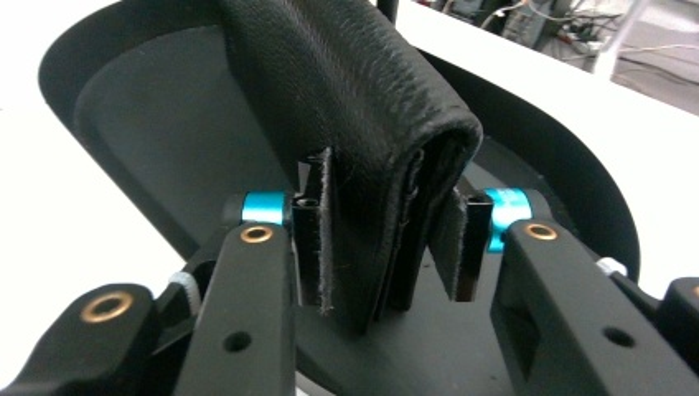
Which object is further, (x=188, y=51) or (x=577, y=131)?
(x=188, y=51)

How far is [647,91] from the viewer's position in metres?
1.355

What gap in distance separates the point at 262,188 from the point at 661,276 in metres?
0.176

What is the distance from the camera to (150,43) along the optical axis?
238 mm

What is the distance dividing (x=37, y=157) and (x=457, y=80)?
21.6 cm

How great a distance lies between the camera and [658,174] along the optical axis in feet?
0.606

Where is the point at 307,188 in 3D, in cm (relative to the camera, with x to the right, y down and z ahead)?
(-1.0, -0.2, 8.5)

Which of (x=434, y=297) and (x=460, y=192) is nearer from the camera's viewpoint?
(x=460, y=192)

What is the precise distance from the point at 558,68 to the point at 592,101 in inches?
1.83

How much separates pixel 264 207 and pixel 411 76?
45 mm

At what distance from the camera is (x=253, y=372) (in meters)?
0.044

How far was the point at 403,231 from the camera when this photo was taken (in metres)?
0.094

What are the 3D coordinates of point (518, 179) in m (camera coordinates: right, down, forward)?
(0.084, -0.009, 0.177)

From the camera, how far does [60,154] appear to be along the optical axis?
17.8cm

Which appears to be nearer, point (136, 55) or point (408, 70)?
point (408, 70)

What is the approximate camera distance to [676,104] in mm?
1308

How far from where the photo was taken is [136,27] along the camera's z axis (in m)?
0.228

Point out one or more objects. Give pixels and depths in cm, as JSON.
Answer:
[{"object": "folded black leather wallet", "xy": [363, 141], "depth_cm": 8.6}]
